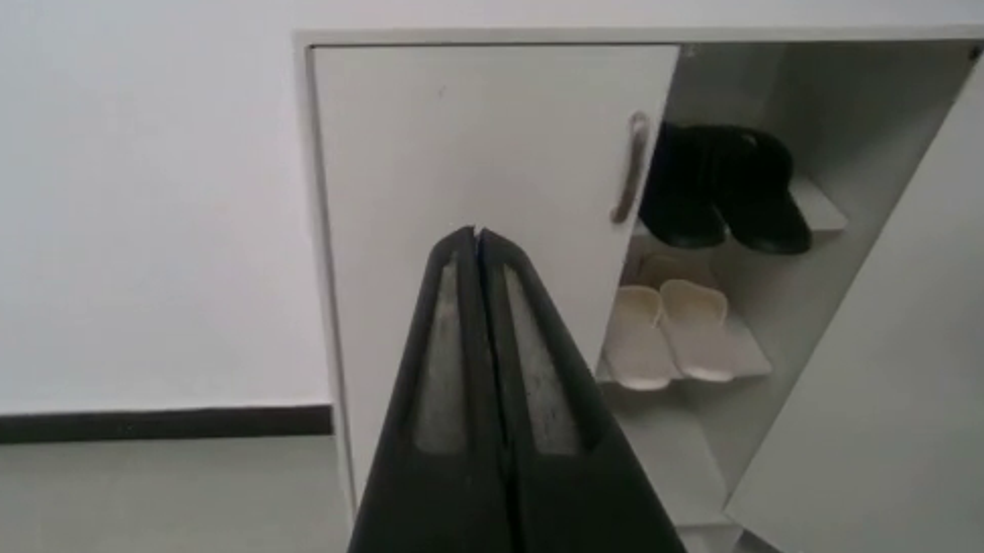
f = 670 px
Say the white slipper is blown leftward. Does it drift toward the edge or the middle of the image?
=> the middle
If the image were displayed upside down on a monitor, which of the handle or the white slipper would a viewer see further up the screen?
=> the white slipper
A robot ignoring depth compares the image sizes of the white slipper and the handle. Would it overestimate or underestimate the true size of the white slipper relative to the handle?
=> underestimate
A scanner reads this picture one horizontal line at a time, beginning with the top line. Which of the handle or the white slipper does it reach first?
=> the handle
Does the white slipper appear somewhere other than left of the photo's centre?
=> yes
